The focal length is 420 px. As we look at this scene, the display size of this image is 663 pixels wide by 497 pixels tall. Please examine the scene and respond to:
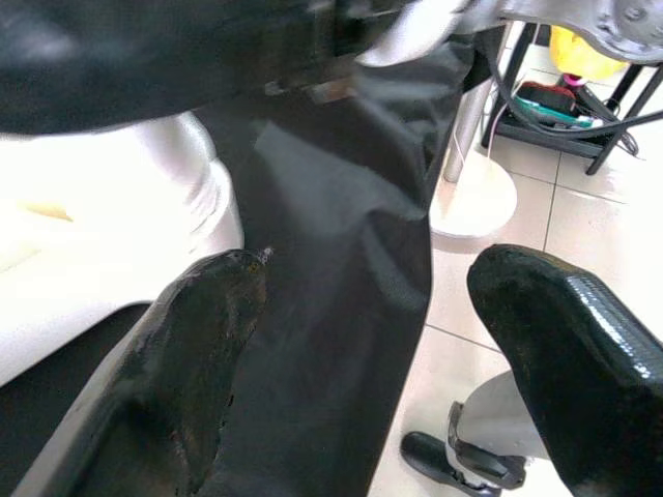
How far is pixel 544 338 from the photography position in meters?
0.073

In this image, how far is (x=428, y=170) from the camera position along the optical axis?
0.755 ft

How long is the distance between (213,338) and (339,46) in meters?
0.060

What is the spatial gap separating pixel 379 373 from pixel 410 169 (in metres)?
0.105

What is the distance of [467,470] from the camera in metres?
0.535

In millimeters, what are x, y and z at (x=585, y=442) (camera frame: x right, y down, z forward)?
(39, 30, 64)

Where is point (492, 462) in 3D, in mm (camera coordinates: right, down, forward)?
(183, 245, 480)

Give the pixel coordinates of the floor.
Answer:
(457,295)

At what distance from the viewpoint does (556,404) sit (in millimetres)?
70

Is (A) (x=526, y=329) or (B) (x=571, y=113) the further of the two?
(B) (x=571, y=113)

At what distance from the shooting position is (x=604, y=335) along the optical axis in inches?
2.44

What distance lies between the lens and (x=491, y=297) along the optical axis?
0.302 feet

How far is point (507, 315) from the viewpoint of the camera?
0.086 metres

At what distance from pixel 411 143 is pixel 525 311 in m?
0.164

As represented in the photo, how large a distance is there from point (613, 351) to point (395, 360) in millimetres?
136

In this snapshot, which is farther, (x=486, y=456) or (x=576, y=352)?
(x=486, y=456)

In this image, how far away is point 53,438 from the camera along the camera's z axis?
0.189ft

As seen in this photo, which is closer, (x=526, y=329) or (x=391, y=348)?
(x=526, y=329)
